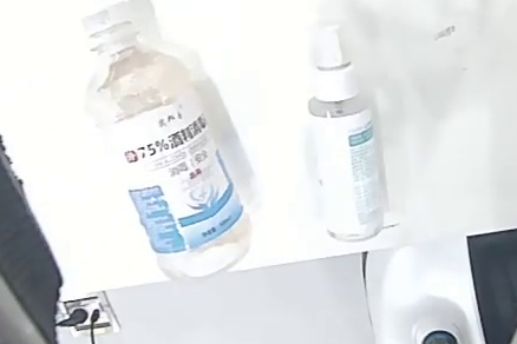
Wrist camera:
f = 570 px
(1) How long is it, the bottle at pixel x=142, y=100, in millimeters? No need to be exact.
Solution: 174 mm.
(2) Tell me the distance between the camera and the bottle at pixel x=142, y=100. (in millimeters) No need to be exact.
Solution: 333 mm.
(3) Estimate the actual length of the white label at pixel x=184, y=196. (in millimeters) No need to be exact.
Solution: 89 mm.
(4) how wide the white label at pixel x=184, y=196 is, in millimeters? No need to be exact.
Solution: 60 mm.
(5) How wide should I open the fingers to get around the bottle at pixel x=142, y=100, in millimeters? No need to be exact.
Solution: 59 mm.
